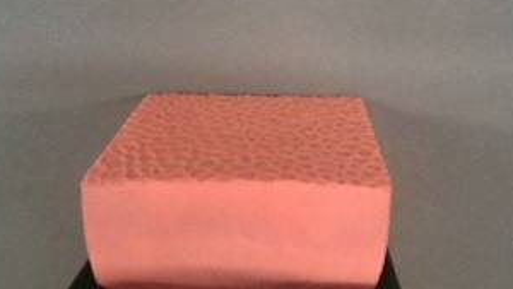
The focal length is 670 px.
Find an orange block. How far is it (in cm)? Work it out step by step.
Position in the image: (235, 209)
Edge pixels: (94, 273), (378, 273)
Apparent size = 378 - 94 = 284 px
Real size: about 5.7 cm
Distance = focal length * real size / apparent size = 670 * 5.7 / 284 = 13.4 cm
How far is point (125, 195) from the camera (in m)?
0.13
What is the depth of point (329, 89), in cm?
17.8
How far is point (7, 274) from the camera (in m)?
0.19
